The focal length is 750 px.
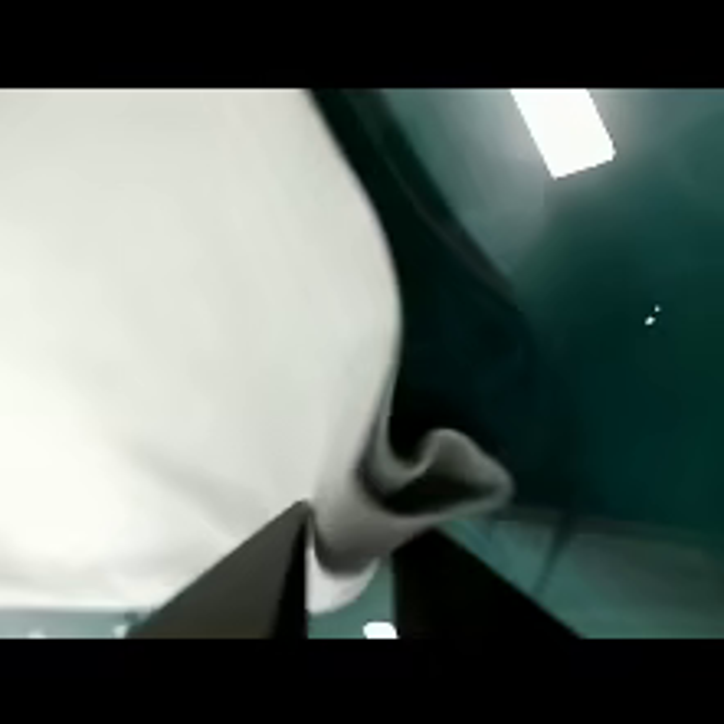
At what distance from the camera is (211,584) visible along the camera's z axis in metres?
0.119

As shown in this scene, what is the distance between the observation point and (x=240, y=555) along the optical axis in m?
0.132

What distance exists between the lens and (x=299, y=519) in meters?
0.150

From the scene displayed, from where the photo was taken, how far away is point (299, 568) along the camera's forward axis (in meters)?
0.139
